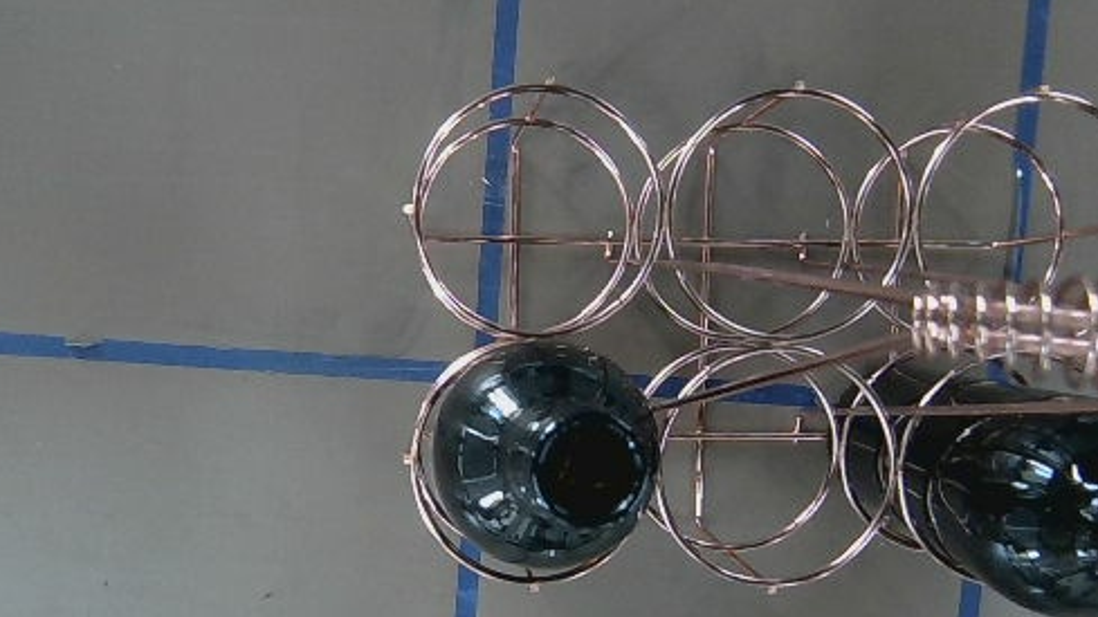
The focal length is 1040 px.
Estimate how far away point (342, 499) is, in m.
0.479
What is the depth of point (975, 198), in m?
0.472
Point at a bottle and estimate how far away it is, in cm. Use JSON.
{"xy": [544, 436], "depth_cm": 22.6}
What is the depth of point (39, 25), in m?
0.453
